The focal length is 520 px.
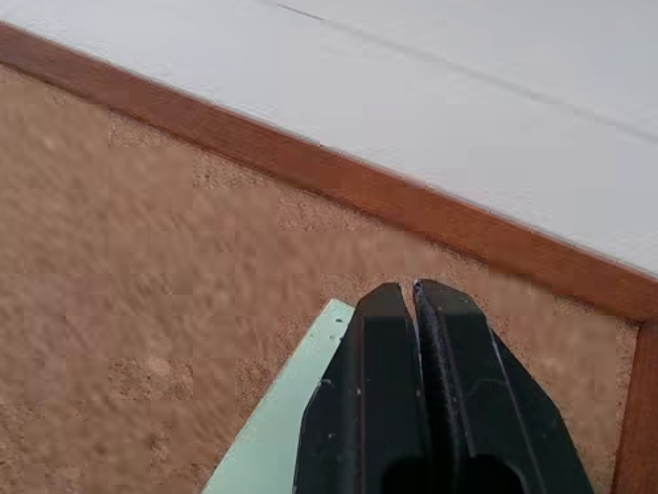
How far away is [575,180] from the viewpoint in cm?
17.4

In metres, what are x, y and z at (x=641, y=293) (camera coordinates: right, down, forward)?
(0.080, 0.012, 0.128)

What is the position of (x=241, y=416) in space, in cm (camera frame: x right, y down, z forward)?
(-1.8, 3.5, 10.8)

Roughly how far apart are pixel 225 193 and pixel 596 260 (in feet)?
0.337

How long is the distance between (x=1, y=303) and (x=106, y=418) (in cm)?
4.1

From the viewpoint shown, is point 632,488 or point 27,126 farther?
point 27,126

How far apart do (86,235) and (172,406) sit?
5.4 centimetres

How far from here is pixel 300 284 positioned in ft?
0.424

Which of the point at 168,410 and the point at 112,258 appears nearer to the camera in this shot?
the point at 168,410

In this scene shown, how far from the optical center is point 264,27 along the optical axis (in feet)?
0.762

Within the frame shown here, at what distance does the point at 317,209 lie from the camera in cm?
14.6

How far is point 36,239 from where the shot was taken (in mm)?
135

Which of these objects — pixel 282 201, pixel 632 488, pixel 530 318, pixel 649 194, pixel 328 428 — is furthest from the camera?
pixel 649 194

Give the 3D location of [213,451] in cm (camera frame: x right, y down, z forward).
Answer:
(-2.3, 4.0, 10.3)

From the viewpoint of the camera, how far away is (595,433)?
0.351 feet

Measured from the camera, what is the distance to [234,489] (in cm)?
9.8

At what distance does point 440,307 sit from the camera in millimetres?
82

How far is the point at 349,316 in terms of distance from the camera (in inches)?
4.90

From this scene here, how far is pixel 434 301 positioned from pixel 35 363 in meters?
0.086

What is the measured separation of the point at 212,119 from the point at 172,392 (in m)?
0.090

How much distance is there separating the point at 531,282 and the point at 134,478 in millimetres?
101

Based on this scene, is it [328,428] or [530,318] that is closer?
[328,428]

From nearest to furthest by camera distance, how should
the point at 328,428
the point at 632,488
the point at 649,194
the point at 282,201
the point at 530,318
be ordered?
1. the point at 328,428
2. the point at 632,488
3. the point at 530,318
4. the point at 282,201
5. the point at 649,194
